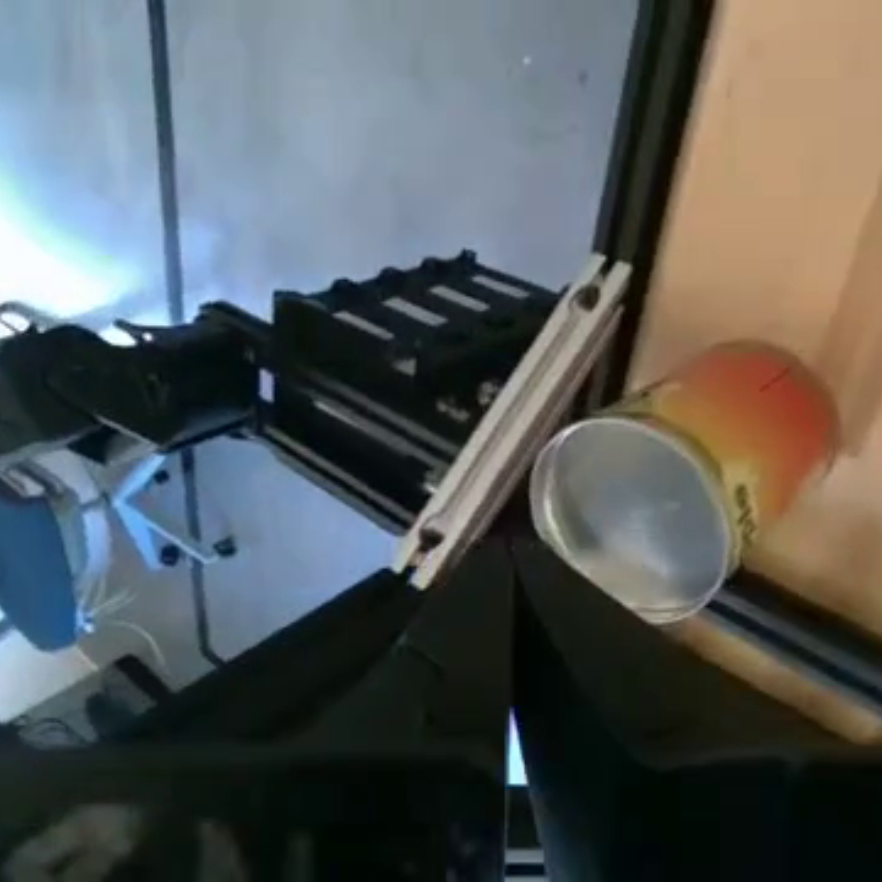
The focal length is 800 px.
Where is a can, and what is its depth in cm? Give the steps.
Location: (672, 476)
Edge pixels: (619, 402), (760, 531)
Apparent span = sqrt((760 - 619)^2 + (531 - 402)^2) = 191 px
Actual span: about 5.5 cm
Depth = focal length * actual span / apparent span = 800 * 5.5 / 191 = 23.0 cm
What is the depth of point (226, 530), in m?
2.161
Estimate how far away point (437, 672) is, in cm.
6.6
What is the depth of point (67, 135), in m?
2.121
